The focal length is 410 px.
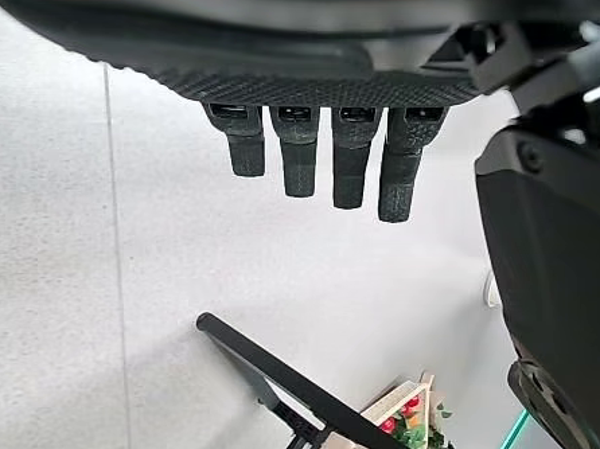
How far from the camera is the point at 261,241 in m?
0.771

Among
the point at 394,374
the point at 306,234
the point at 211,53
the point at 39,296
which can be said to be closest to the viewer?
the point at 211,53

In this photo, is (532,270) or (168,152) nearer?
(532,270)

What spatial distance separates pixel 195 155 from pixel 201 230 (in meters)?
0.121

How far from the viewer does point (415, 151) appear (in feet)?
0.489

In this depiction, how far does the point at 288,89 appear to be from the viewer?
8.3 centimetres

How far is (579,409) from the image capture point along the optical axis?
7.0cm

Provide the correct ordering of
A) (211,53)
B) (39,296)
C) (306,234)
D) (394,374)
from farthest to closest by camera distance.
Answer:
(394,374), (306,234), (39,296), (211,53)

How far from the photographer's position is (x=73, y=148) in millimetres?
512

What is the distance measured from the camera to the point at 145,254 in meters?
0.610

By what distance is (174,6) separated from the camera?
0.053 m

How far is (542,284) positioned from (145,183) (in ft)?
1.907

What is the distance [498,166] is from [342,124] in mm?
70

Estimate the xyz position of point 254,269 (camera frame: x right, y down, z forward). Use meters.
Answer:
(-0.082, 0.084, 0.775)

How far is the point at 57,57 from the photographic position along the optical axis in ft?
1.584

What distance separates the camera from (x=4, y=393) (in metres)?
0.513

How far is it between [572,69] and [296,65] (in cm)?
3.7

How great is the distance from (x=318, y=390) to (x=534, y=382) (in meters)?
0.562

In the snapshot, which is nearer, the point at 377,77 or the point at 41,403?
the point at 377,77

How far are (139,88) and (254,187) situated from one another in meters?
0.251

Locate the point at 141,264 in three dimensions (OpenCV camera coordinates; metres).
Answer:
(-0.228, 0.057, 0.608)

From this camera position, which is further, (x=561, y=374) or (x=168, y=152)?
(x=168, y=152)

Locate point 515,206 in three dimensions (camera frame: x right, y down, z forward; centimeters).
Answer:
(3.6, -0.3, 6.7)
